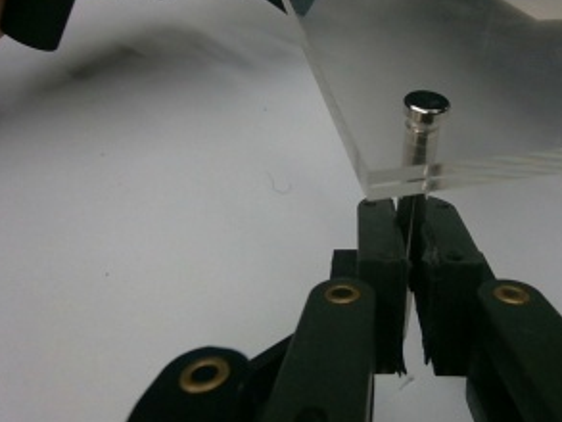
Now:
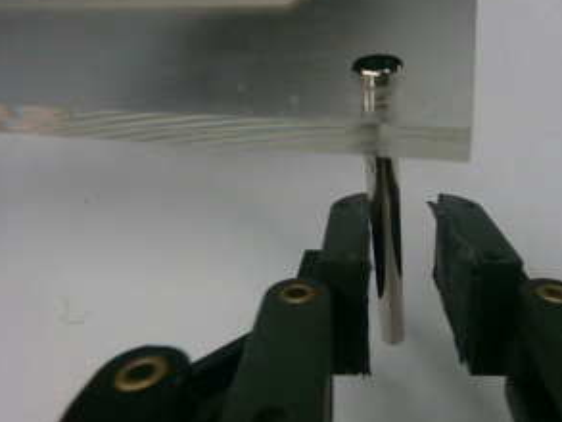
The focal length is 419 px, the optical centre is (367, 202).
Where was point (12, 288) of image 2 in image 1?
[220, 165]
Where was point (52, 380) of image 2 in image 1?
[274, 228]
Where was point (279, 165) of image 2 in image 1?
hidden
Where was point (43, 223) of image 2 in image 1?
[231, 122]
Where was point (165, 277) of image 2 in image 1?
[347, 170]
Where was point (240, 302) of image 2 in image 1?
hidden
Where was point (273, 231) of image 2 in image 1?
hidden
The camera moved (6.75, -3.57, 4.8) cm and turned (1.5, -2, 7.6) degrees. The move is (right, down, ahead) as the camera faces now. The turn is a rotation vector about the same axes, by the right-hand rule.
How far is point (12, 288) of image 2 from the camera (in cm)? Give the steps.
Same point in image 1: (220, 165)
Lens distortion: small
With the camera's turn undone = (220, 165) rotated by (-1.5, 2, -7.6) degrees = (234, 195)
Disparity in x = 234 - 12 = 222 px
Pixels from centre = 234 - 367 = -133 px
Depth = (focal length * move right - pixels from centre * move ahead) / disparity = (419 * 6.75 - (-133) * 4.8) / 222 = (2828.25 - (-638.4)) / 222 = 3466.65 / 222 = 15.6 cm
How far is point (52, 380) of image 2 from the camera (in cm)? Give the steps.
Same point in image 1: (274, 228)
Lens distortion: small
With the camera's turn undone = (274, 228) rotated by (-1.5, 2, -7.6) degrees = (294, 250)
Disparity in x = 294 - 52 = 242 px
Pixels from centre = 294 - 367 = -73 px
Depth = (focal length * move right - pixels from centre * move ahead) / disparity = (419 * 6.75 - (-73) * 4.8) / 242 = (2828.25 - (-350.4)) / 242 = 3178.65 / 242 = 13.1 cm
